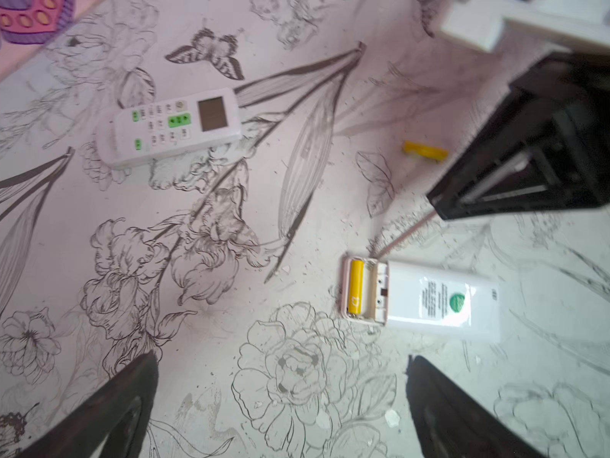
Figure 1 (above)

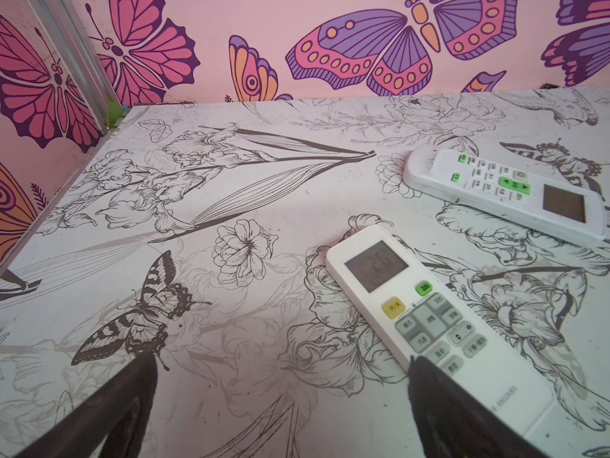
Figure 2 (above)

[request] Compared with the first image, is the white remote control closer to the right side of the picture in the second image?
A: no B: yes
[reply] B: yes
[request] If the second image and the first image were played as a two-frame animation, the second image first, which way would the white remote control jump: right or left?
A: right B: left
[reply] B: left
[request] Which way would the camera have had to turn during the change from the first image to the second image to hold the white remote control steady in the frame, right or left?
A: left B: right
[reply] B: right
